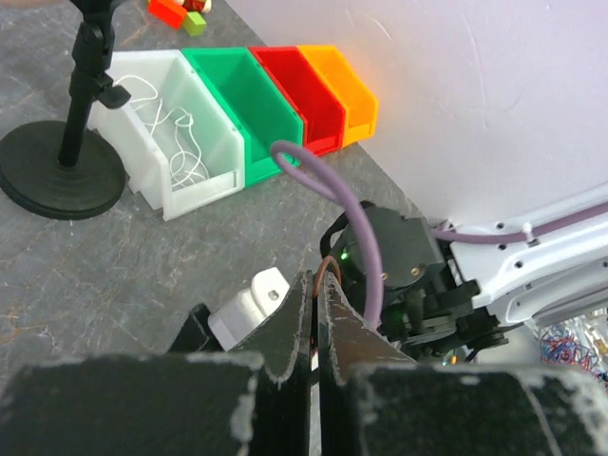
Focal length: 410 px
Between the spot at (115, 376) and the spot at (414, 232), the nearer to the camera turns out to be the spot at (115, 376).
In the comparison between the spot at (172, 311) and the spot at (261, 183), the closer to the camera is the spot at (172, 311).
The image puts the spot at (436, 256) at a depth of 26.2 centimetres.
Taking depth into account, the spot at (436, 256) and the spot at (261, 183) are 37.1 centimetres apart.
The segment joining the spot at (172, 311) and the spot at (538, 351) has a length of 74.0 centimetres.
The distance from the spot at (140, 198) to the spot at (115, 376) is 46.9 centimetres.
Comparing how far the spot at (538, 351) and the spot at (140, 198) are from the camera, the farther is the spot at (538, 351).
